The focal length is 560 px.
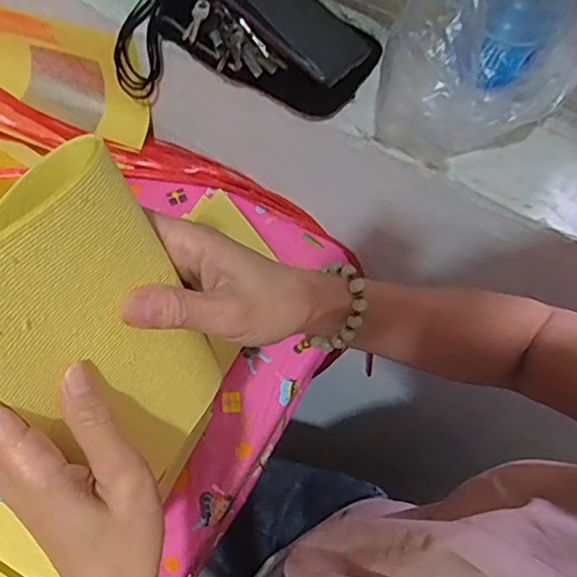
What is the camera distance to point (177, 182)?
62.9 cm

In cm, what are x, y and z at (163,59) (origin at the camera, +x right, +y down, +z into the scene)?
(-13.3, -22.6, 57.6)

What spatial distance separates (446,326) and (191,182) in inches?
13.56

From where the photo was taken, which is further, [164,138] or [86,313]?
[164,138]

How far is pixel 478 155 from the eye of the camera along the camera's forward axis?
547 mm

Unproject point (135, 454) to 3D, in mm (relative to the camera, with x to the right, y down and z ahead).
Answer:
(-69, 74, 234)

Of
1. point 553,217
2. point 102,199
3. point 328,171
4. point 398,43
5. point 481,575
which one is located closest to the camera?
point 102,199

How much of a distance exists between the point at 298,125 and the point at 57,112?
0.302m

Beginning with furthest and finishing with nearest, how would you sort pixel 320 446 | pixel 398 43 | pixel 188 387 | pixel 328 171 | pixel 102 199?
pixel 320 446 > pixel 328 171 > pixel 398 43 > pixel 188 387 > pixel 102 199

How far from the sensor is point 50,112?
66.0 centimetres

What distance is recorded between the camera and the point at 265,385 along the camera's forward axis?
1.812 ft

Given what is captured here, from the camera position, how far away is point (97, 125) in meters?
0.646

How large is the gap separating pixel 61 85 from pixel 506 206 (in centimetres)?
48.6

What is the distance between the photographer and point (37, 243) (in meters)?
0.211

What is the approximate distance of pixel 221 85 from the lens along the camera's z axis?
573 mm

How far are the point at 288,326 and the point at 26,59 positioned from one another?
1.805 feet

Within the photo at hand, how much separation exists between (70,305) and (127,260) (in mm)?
34

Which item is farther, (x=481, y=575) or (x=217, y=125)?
(x=217, y=125)

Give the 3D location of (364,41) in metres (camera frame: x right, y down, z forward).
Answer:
(0.059, -0.225, 0.580)

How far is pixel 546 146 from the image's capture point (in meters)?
0.566

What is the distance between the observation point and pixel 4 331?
0.209 metres

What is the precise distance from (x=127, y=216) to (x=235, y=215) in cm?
29.6
